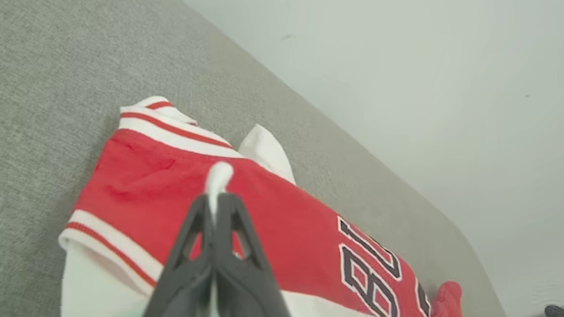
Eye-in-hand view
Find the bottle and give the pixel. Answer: not in frame
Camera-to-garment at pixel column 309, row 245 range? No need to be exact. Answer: 24 centimeters
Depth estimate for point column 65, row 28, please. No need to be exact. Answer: 22 centimeters
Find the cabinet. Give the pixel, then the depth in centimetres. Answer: no cabinet in this image
